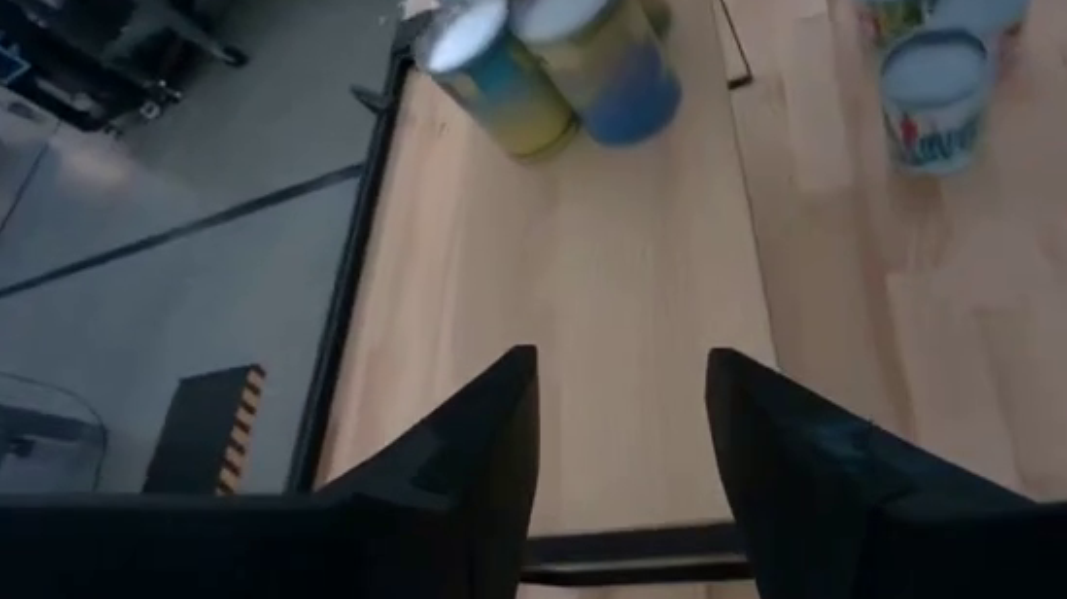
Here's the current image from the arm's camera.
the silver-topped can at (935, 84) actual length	10 cm.
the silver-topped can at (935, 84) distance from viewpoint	39 cm.
